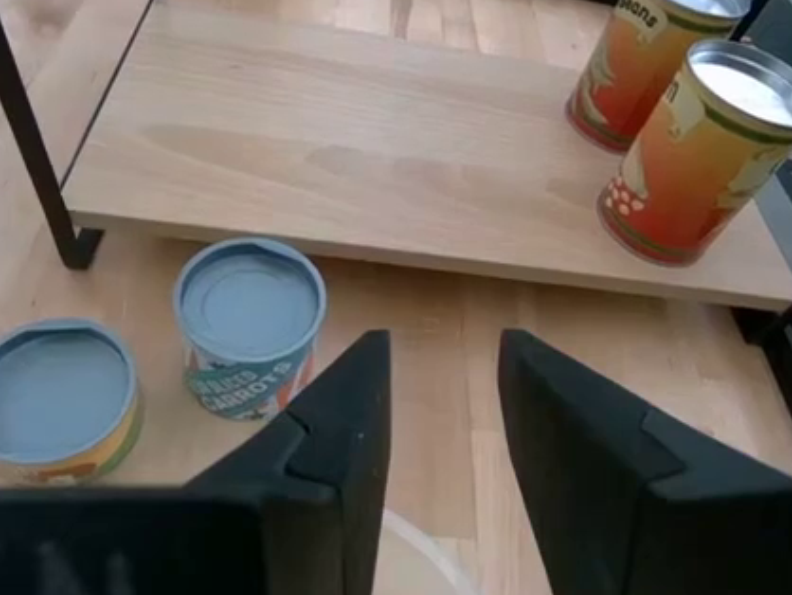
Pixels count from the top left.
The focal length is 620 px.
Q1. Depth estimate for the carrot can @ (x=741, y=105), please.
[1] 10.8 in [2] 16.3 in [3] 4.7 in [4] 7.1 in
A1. [1] 10.8 in

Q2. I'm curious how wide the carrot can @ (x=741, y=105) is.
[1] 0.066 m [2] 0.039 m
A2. [1] 0.066 m

